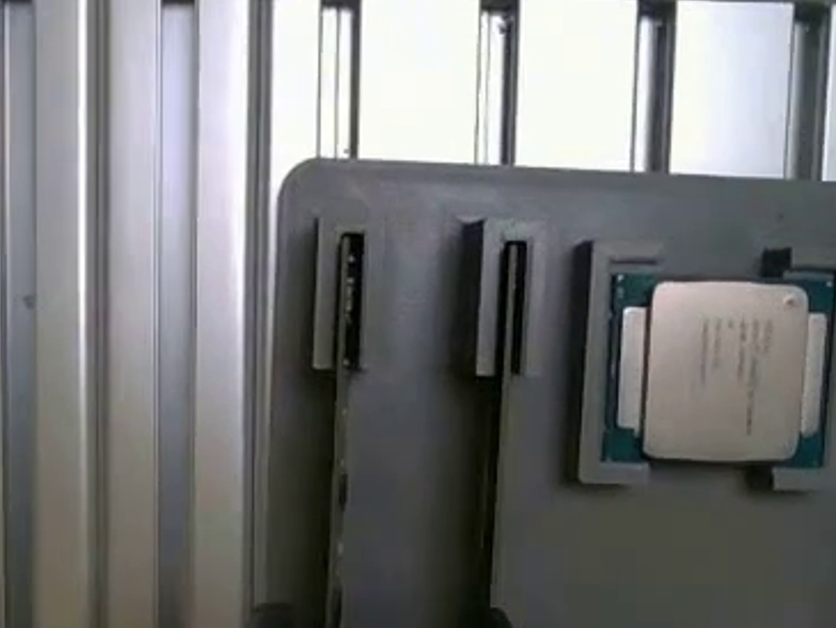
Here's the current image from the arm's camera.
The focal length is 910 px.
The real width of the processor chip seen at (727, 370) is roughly 3.8 cm.
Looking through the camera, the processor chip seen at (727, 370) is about 20.9 cm away.
